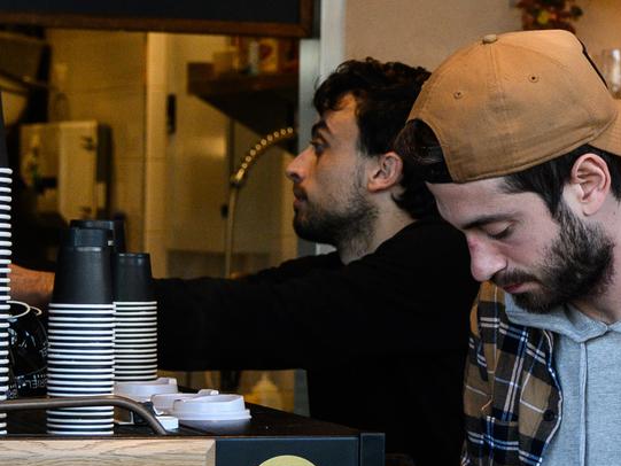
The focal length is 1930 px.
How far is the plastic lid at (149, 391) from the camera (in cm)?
252.4
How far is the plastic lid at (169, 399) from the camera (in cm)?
243.8
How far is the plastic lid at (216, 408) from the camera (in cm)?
233.4
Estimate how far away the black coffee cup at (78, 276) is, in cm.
225.0
